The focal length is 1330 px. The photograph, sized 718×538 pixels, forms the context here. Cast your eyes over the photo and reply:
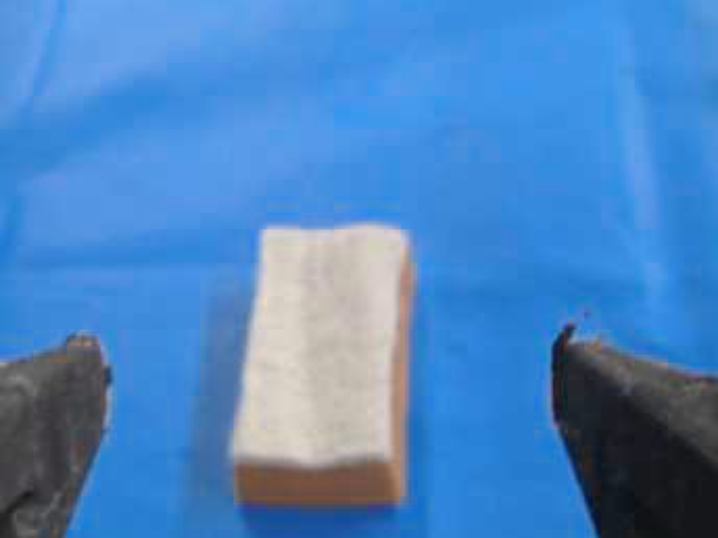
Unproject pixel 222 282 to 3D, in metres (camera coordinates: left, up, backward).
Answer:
(0.053, -0.005, -0.519)

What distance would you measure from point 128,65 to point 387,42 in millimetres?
119

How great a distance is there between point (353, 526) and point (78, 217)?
190mm

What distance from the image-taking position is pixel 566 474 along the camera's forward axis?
0.448 meters

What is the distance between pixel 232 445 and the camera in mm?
433

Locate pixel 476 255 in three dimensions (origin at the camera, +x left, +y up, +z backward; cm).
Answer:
(-4.6, 0.5, -51.7)

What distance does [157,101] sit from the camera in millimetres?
593

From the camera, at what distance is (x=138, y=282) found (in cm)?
52.2

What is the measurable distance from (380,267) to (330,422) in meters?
0.068

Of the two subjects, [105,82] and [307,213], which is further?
[105,82]

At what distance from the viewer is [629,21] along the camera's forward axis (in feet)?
1.978

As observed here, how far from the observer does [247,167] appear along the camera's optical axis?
560 mm

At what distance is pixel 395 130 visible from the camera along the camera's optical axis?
0.568m

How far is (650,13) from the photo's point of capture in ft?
1.989

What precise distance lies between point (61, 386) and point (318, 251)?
1.124 ft

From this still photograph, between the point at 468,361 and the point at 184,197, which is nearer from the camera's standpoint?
the point at 468,361

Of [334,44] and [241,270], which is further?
[334,44]

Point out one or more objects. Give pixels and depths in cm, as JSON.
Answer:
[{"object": "sponge", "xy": [322, 363], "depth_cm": 45.4}]
